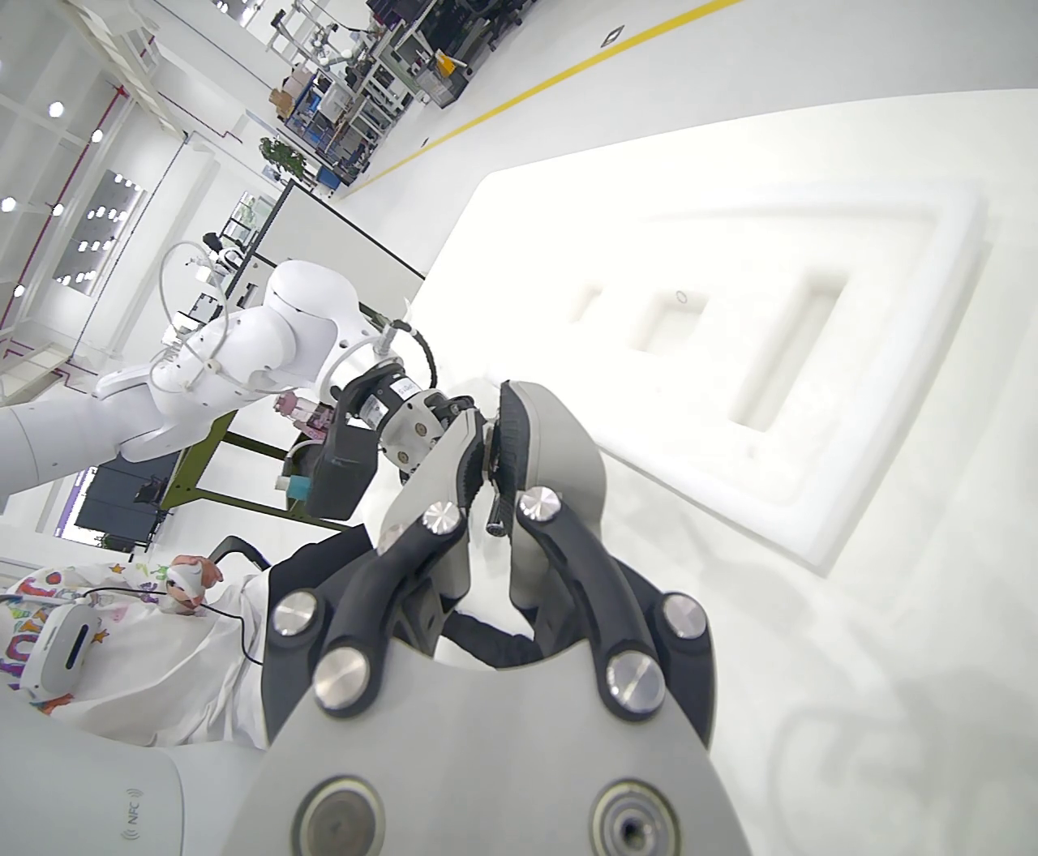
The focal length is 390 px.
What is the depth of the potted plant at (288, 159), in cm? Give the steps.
Physical size ~ 66.2 cm
Endpoints: (259, 143), (306, 169)
Apparent size = sqrt((306 - 259)**2 + (169 - 143)**2) = 54 px
Depth = focal length * physical size / apparent size = 390 * 66.2 / 54 = 478.1 cm
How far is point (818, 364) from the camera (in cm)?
20.0
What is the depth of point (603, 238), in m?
0.363
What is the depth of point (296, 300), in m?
0.325
